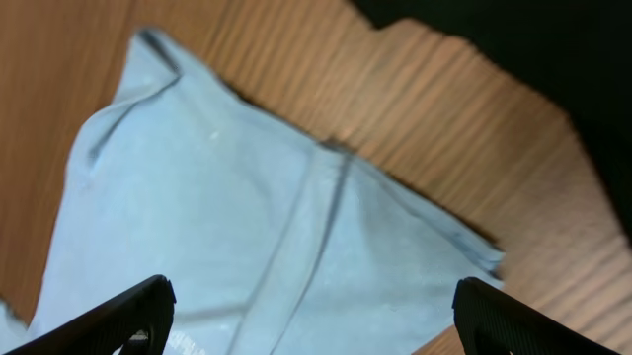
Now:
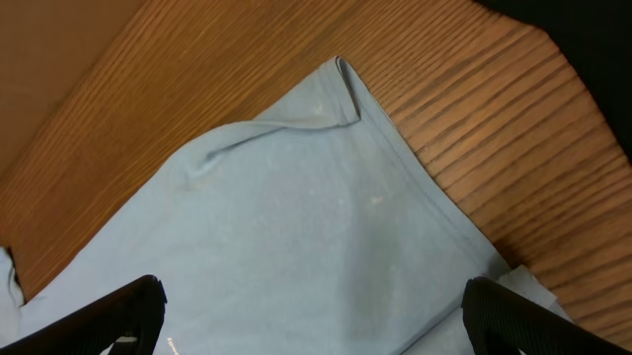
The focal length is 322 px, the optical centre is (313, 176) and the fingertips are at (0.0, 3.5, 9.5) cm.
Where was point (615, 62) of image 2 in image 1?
out of view
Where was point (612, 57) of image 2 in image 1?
out of view
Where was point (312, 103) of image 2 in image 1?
[142, 76]
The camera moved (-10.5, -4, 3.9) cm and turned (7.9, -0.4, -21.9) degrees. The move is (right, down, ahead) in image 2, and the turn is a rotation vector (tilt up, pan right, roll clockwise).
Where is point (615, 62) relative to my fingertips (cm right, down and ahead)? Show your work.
Match in image 1: out of view, so can't triangulate
Depth by eye ≈ 16.7 cm
Right of the camera ≈ 15.9 cm
Down from the camera ≈ -6.0 cm
From the fingertips = (right, down, depth) - fingertips = (15.9, -6.0, 16.7) - (0.0, 3.5, 9.5) = (15.9, -9.5, 7.2) cm
Between the fingers? no
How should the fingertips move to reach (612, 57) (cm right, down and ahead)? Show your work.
Match in image 1: out of view, so can't triangulate
Depth by eye ≈ 16.7 cm
Right of the camera ≈ 15.7 cm
Down from the camera ≈ -6.2 cm
From the fingertips = (right, down, depth) - fingertips = (15.7, -6.2, 16.7) - (0.0, 3.5, 9.5) = (15.7, -9.7, 7.2) cm
Between the fingers? no
